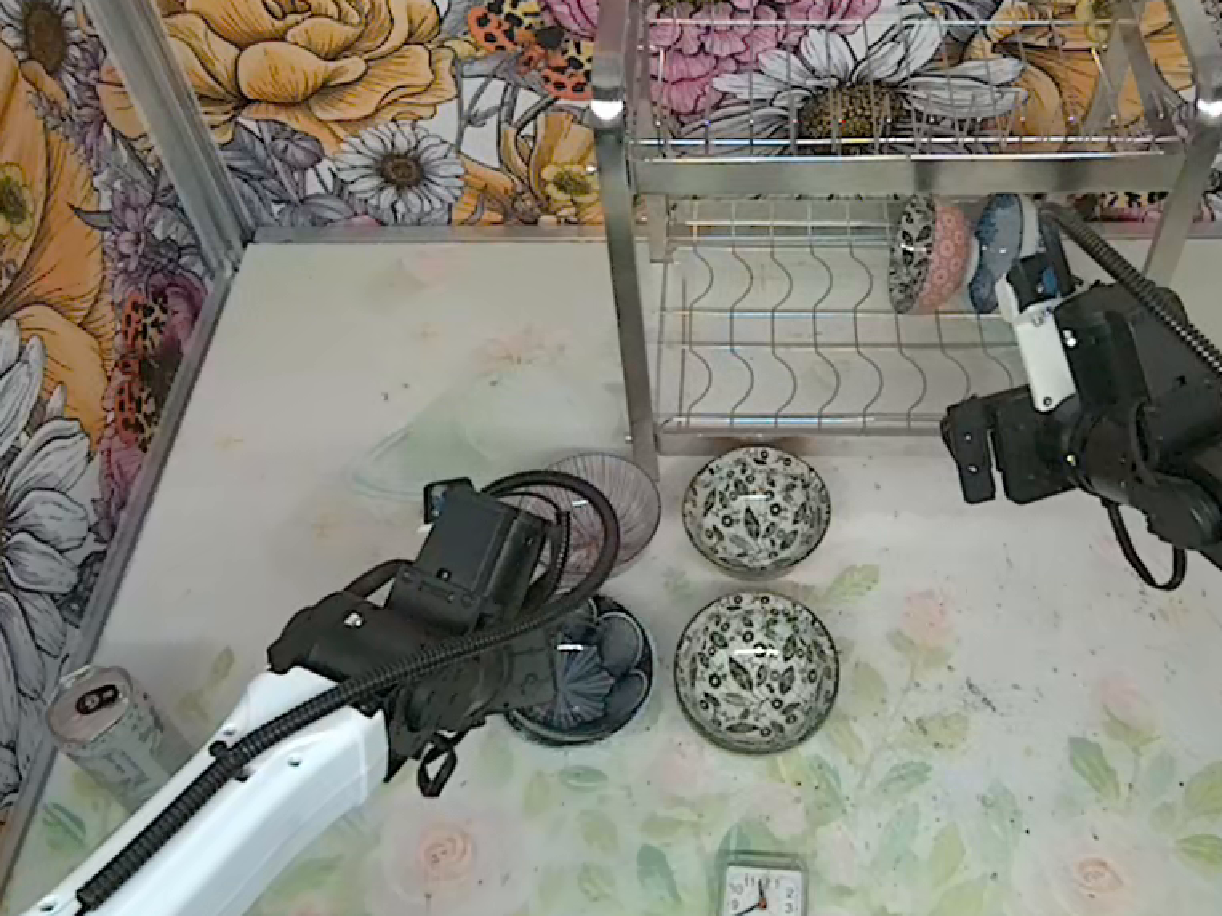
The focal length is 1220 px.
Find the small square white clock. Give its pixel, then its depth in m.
(764, 891), 0.813 m
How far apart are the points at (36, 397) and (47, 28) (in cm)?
28.9
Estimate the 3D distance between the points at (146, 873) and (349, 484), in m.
0.58
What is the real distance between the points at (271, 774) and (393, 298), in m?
0.73
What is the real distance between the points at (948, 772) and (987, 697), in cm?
6.6
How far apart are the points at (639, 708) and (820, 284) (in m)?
0.44
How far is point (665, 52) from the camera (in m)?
1.10
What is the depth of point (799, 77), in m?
1.14
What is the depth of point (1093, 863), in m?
0.85
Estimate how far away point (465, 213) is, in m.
1.26
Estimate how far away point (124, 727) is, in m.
0.76
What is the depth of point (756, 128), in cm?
117.0
